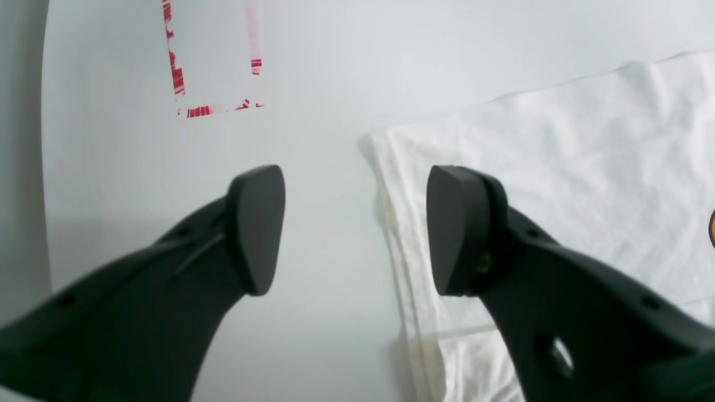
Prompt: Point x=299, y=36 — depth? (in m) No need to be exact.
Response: About 0.27 m.

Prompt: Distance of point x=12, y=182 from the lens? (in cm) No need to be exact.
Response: Close to 31 cm.

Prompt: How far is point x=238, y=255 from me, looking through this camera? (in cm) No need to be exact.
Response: Looks like 8 cm.

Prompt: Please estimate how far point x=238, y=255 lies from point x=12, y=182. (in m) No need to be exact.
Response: Just about 0.41 m.

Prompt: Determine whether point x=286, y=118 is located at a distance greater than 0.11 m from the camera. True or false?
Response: True

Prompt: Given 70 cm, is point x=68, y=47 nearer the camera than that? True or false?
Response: True

